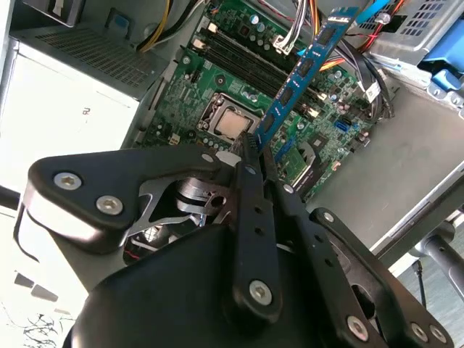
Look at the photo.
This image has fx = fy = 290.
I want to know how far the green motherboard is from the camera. Approximately 32.0 centimeters
